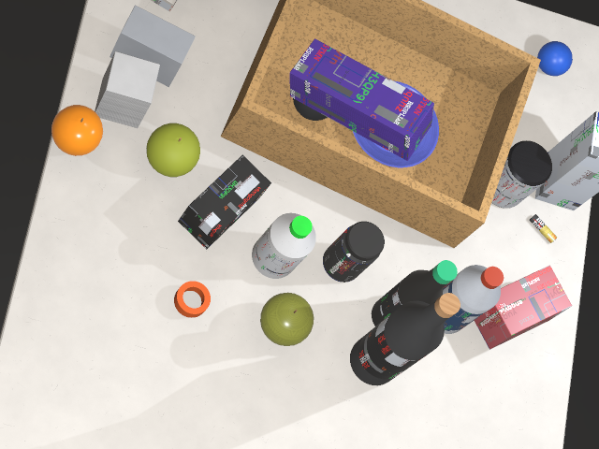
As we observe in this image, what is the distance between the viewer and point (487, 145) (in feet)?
8.576

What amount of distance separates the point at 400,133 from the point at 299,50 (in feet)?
0.944

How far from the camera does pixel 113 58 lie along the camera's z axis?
94.64 inches

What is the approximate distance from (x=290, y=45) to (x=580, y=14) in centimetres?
136.8

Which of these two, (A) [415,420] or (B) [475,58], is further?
(B) [475,58]

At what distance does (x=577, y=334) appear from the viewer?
11.553 feet

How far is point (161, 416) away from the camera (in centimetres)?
235.4

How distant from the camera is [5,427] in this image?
2283 millimetres

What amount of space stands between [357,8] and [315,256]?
0.410 meters

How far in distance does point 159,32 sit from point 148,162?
0.192m

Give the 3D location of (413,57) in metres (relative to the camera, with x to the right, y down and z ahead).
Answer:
(0.181, -0.266, 2.665)

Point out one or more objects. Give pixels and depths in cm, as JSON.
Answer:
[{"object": "bottle", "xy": [473, 295], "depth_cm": 239.8}]

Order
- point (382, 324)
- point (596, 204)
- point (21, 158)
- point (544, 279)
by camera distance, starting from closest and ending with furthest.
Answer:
1. point (382, 324)
2. point (544, 279)
3. point (21, 158)
4. point (596, 204)

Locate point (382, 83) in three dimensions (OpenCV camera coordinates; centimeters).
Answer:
(12.1, -20.5, 243.6)

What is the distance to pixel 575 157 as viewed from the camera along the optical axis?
252.9cm

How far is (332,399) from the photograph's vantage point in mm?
2438

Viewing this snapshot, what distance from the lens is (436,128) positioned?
261.0cm
